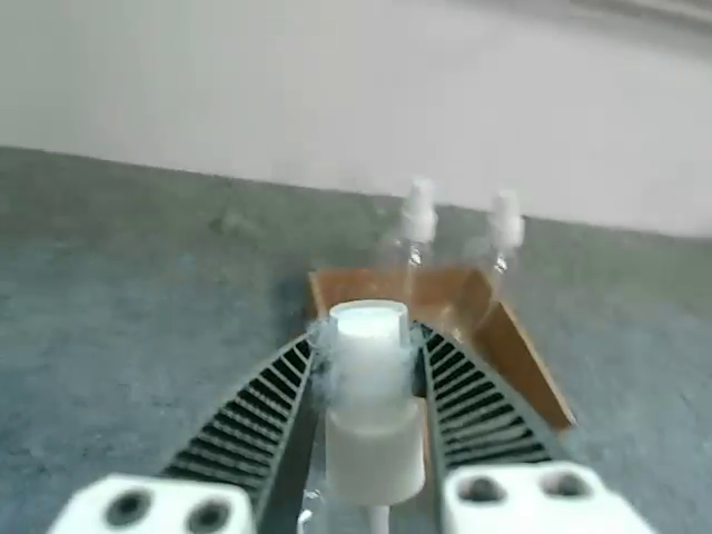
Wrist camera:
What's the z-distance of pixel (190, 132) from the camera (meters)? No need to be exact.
0.48 m
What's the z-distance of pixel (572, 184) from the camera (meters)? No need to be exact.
0.55 m
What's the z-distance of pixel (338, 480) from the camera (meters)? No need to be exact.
0.13 m
